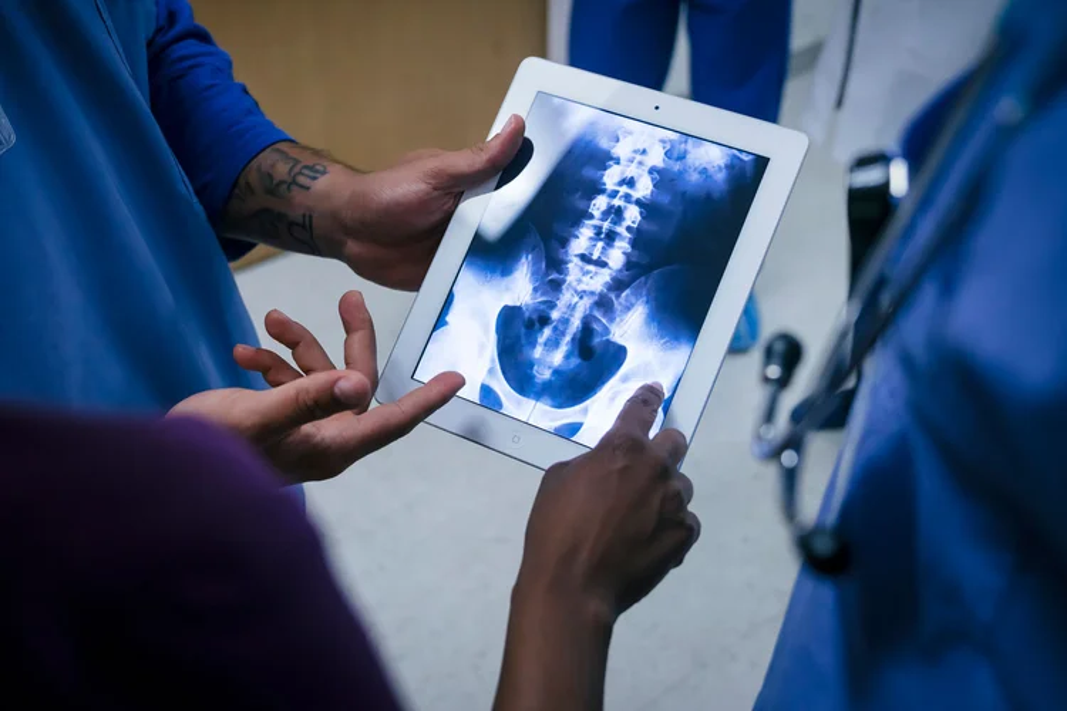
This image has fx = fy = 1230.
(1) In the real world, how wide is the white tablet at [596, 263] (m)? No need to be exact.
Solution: ~0.21 m
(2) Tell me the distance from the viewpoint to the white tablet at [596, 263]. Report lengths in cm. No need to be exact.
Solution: ~78 cm
